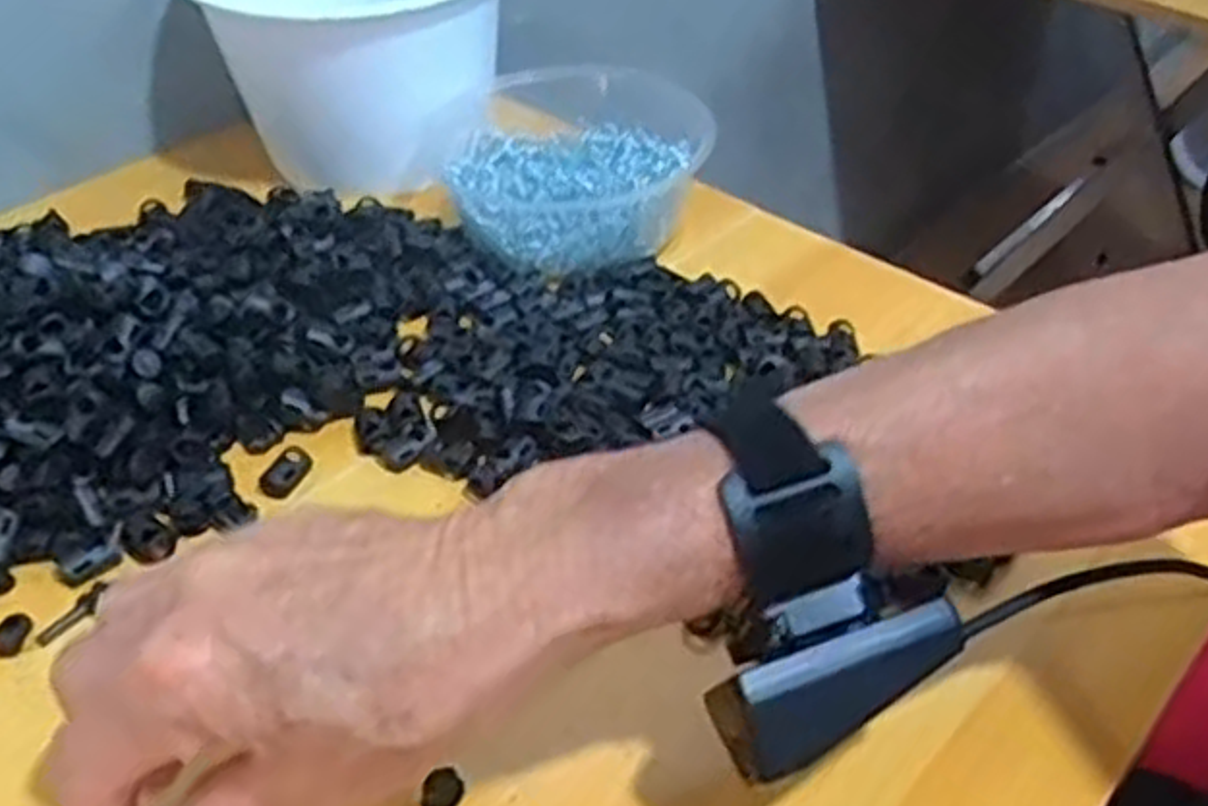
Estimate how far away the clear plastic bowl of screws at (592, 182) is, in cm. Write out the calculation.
Edges: (437, 162), (705, 162)
True size ≈ 13.9 cm
Apparent size = 705 - 437 = 268 px
Focal length ≈ 1170 px
Distance = focal length * true size / apparent size = 1170 * 13.9 / 268 = 60.7 cm
